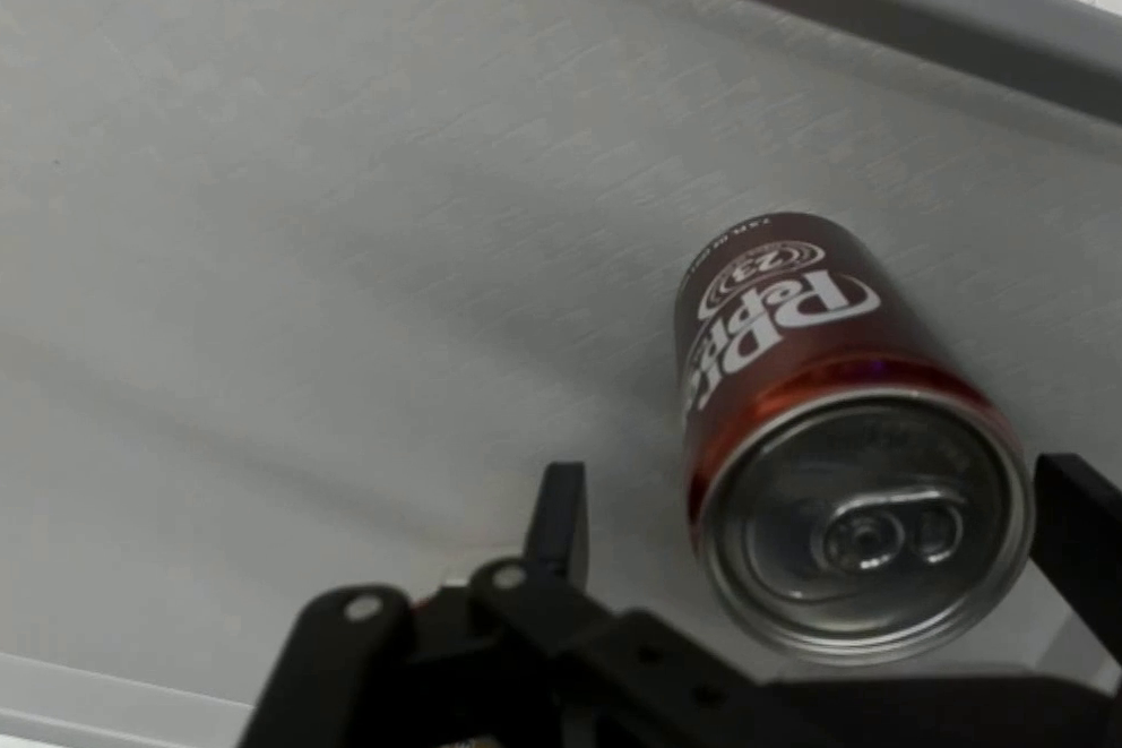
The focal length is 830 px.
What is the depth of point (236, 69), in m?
0.20
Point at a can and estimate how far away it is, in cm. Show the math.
Location: (859, 496)
Endpoints: (697, 551), (943, 352)
Apparent span = √((943 - 697)² + (551 - 352)²) = 316 px
Actual span ≈ 5.2 cm
Depth = focal length · actual span / apparent span = 830 · 5.2 / 316 = 13.7 cm
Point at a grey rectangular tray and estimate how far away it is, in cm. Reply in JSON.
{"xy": [316, 228], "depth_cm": 21.7}
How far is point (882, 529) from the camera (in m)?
0.13
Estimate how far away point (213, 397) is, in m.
0.24
